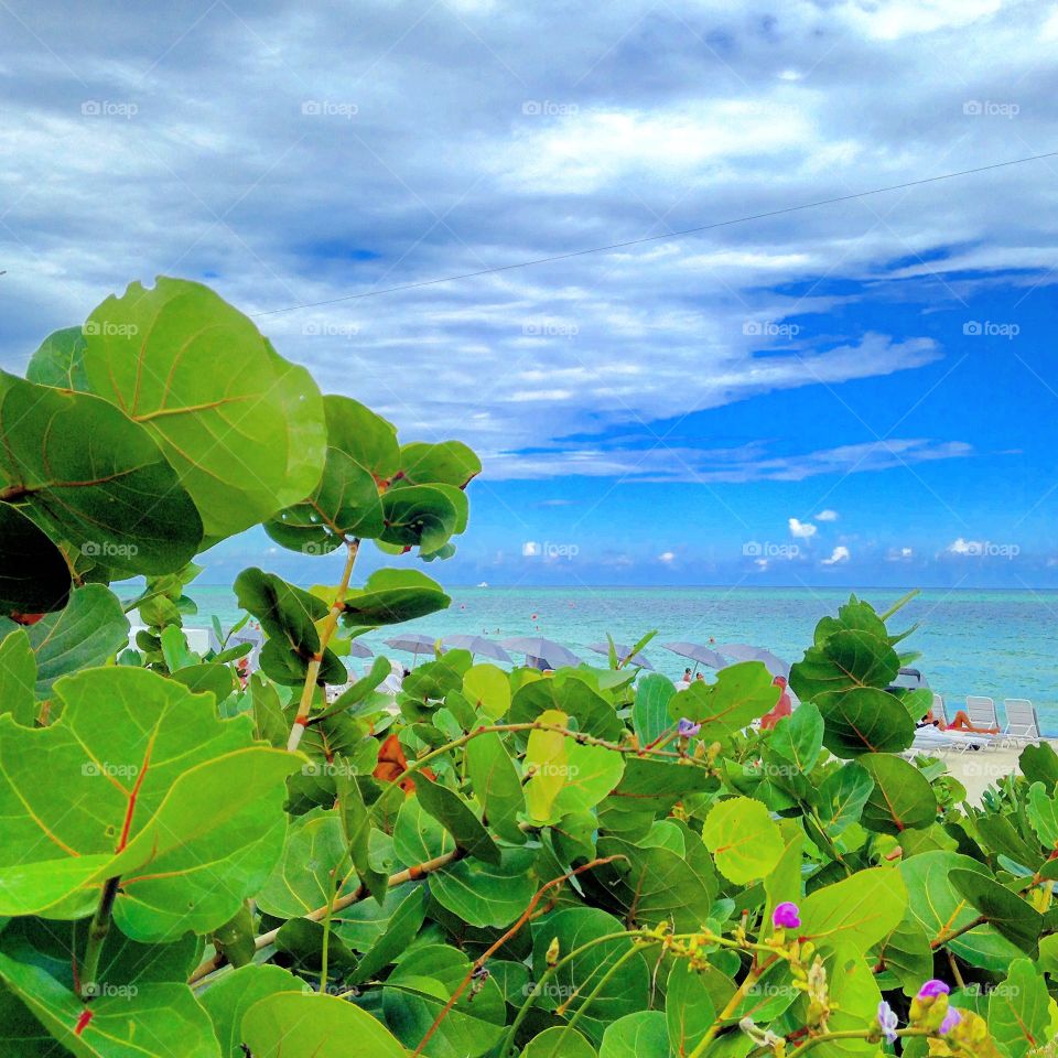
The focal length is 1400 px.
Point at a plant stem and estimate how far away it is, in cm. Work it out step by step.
Position in the image: (322, 650)
Endpoints: (291, 752), (357, 540)
Apparent span = sqrt((357 - 291)^2 + (752 - 540)^2) = 222 px
Actual span: about 20.9 cm
Depth = focal length * actual span / apparent span = 1400 * 20.9 / 222 = 131.8 cm
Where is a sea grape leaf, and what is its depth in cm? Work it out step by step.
Position in the image: (205, 405)
Endpoints: (112, 297), (300, 499)
Apparent span = sqrt((300 - 112)^2 + (499 - 297)^2) = 276 px
Actual span: about 17.6 cm
Depth = focal length * actual span / apparent span = 1400 * 17.6 / 276 = 89.3 cm
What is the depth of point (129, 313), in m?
0.883
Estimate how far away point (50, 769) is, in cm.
83.2
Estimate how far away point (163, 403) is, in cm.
89.9
